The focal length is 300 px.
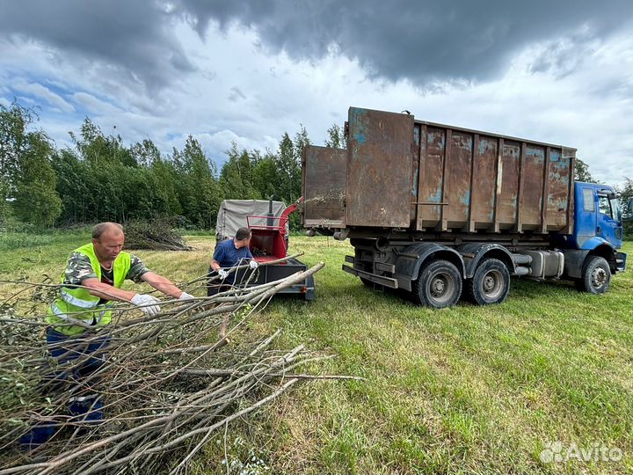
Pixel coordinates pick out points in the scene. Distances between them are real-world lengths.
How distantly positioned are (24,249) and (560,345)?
1841cm

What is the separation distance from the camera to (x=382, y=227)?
4949 millimetres

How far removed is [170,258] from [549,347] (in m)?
10.8

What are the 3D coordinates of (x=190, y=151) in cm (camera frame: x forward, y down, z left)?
(3259, -935, 1377)

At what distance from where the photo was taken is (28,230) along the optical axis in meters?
18.0

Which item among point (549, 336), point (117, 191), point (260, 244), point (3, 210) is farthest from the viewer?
point (117, 191)

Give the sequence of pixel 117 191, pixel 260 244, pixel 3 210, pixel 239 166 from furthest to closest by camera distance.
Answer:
1. pixel 239 166
2. pixel 117 191
3. pixel 3 210
4. pixel 260 244

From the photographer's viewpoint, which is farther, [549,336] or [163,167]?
[163,167]

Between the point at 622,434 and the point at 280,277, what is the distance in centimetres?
390

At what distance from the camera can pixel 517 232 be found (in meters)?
5.75

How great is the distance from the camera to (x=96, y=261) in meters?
2.16

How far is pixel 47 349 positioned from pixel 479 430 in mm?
2834

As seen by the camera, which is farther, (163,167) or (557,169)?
(163,167)

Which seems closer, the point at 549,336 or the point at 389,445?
the point at 389,445

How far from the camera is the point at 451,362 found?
305 centimetres

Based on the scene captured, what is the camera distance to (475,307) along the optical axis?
16.7ft

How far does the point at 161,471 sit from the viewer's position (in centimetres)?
179

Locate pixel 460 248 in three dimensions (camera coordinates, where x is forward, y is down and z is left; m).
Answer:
(5.49, 0.20, -2.64)

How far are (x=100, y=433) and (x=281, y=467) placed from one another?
3.51 ft

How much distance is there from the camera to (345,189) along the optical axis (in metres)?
4.47

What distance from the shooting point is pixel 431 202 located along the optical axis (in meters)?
4.91

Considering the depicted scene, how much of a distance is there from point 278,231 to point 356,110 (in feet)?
9.18

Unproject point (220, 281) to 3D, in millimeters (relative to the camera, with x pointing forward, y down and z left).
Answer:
(4109, 599, 1324)
